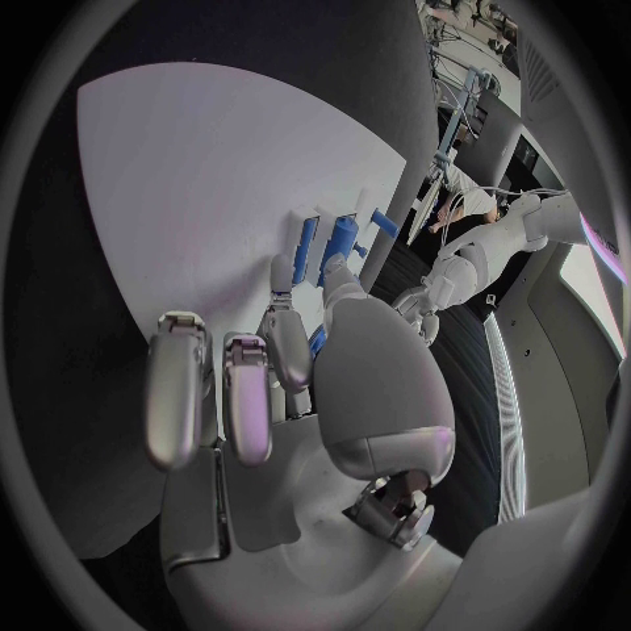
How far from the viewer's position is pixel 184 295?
0.09m

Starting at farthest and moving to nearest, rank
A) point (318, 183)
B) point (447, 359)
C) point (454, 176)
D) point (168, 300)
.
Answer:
point (447, 359)
point (454, 176)
point (318, 183)
point (168, 300)

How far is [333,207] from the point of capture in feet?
0.49

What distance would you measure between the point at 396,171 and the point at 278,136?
10.27 inches

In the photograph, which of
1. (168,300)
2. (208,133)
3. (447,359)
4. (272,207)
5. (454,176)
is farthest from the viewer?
(447,359)

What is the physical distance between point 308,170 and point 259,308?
0.10m

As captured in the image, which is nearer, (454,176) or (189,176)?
(189,176)

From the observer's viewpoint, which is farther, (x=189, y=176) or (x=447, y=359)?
(x=447, y=359)

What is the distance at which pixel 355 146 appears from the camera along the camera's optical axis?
134mm

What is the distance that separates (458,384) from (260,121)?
68.01 inches

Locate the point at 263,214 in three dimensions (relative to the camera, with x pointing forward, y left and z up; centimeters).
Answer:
(10.5, 3.0, 5.2)

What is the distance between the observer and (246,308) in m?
0.14

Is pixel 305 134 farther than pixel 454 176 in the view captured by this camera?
No

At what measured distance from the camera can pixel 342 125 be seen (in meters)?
0.11

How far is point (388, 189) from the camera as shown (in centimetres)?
25.8

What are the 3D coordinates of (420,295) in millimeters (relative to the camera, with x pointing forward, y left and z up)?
(363, -253, 36)

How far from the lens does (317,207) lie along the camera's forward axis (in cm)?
14.2

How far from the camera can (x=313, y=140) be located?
0.323 feet

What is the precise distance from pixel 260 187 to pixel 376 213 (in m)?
0.21

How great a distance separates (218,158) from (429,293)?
0.42 metres

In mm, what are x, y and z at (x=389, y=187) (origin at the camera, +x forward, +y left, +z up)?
(257, -136, 176)

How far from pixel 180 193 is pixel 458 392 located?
5.580 ft

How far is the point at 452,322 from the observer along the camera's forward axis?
1610mm
